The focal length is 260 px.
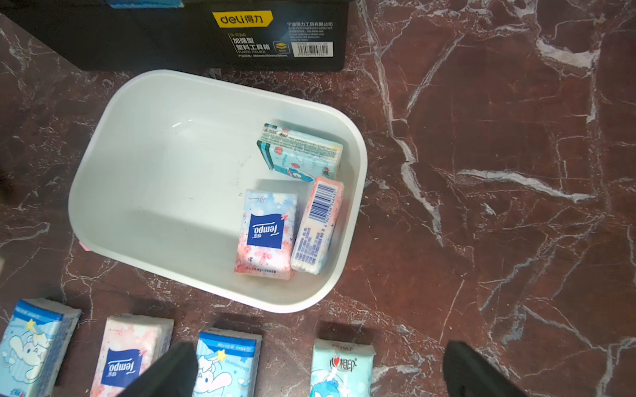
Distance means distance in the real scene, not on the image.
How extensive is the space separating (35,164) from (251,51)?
28.9cm

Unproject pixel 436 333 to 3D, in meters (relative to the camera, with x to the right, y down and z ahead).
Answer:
(0.111, 0.119, 0.243)

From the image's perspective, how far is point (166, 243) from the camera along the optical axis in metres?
0.269

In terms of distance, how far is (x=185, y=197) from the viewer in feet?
0.938

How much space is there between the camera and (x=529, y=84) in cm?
29.2

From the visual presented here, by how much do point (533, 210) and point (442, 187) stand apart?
0.293ft

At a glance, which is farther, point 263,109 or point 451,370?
point 263,109

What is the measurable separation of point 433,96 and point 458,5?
118 millimetres

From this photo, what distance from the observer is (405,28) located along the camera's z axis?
0.318m

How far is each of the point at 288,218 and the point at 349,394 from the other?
146 mm

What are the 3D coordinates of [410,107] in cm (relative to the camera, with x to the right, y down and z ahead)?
(10.3, -9.5, 29.5)

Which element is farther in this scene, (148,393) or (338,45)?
(338,45)

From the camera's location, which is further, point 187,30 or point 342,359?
point 187,30

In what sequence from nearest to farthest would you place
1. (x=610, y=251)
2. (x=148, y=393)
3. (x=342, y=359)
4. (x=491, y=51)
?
(x=148, y=393), (x=342, y=359), (x=610, y=251), (x=491, y=51)

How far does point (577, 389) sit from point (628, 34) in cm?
35.5

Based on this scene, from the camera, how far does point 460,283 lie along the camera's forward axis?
25.2cm

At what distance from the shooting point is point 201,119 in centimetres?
29.7

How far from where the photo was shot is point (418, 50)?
0.310 m

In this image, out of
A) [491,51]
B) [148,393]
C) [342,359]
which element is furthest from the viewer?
[491,51]

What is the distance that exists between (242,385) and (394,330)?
143 millimetres

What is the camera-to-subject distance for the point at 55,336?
24.5cm

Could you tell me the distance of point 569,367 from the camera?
23.0 centimetres

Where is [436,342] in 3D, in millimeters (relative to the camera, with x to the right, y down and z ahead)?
(110, 126, 242)
